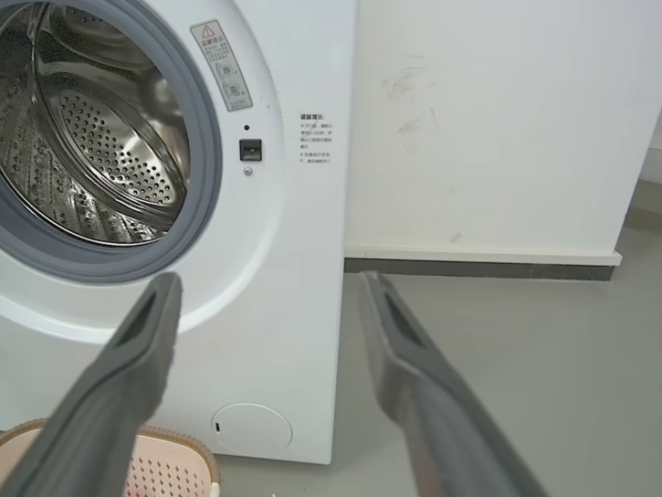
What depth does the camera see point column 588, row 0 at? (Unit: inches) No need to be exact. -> 37 inches or so.
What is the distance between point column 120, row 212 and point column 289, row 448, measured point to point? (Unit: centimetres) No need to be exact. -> Close to 52 centimetres.
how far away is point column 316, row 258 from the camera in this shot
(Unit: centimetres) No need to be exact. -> 49 centimetres from the camera.
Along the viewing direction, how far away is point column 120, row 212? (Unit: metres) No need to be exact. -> The camera is 0.81 metres from point column 120, row 212.
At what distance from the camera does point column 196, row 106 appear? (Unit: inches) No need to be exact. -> 17 inches, roughly.
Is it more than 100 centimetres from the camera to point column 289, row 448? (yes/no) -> no
